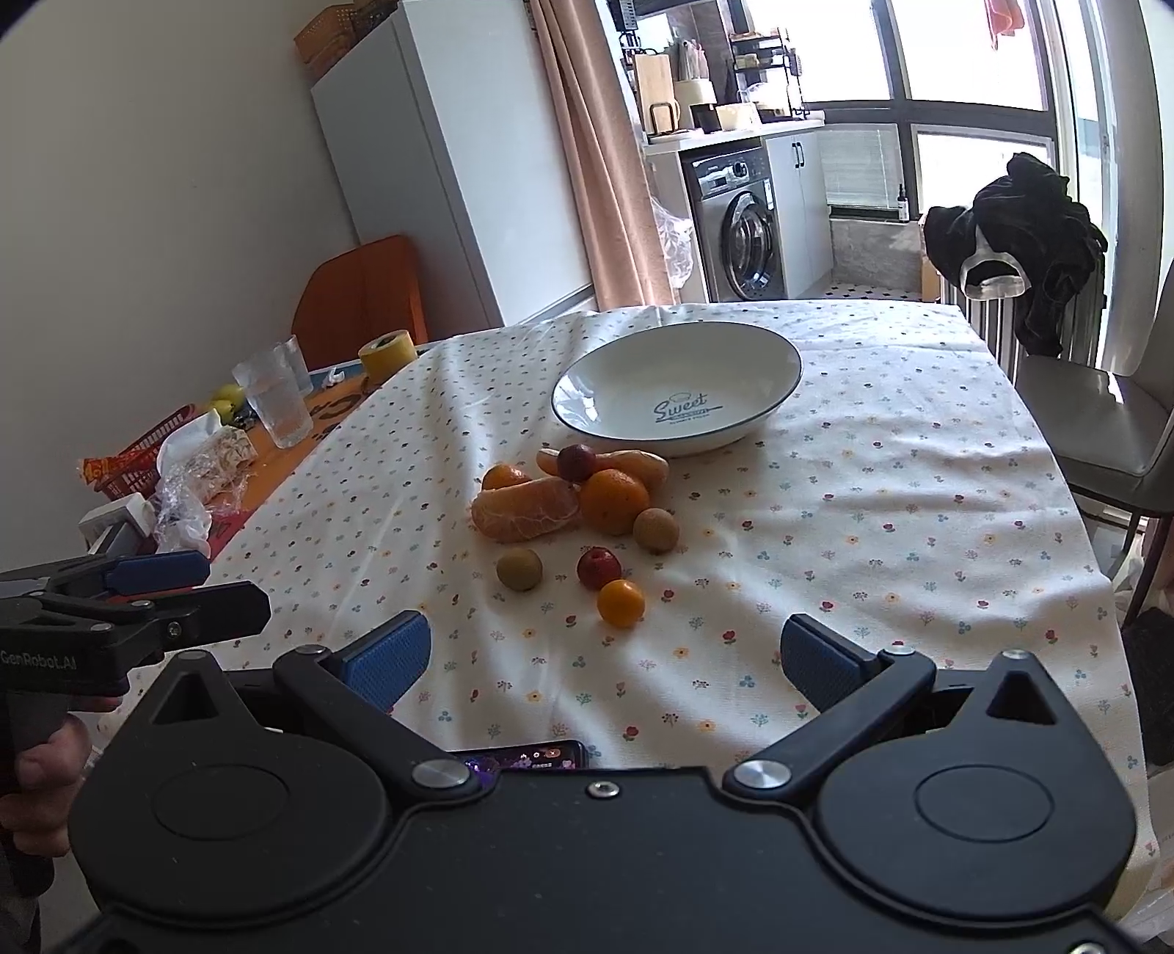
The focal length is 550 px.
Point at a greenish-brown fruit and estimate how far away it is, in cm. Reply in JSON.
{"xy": [519, 569], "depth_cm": 32.6}
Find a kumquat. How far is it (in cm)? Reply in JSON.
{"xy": [621, 602], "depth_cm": 28.5}
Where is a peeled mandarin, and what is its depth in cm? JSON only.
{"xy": [525, 509], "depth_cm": 35.5}
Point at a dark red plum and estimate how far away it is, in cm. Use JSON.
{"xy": [577, 461], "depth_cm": 34.5}
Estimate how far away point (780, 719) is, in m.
0.224
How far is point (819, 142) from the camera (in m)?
2.274
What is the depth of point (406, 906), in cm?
3.6
